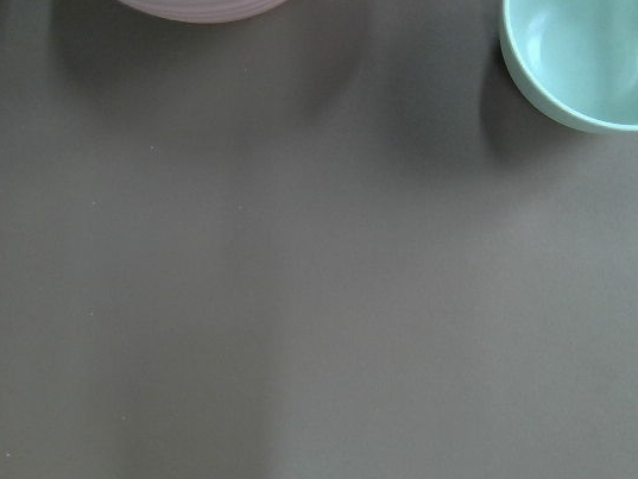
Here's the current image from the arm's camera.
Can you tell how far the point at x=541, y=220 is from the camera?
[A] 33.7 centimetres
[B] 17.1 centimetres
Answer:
A
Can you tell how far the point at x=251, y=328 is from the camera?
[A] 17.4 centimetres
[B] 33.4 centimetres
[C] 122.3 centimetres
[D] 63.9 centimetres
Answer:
B
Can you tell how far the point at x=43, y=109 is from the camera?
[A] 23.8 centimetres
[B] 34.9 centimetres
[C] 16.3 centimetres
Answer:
B
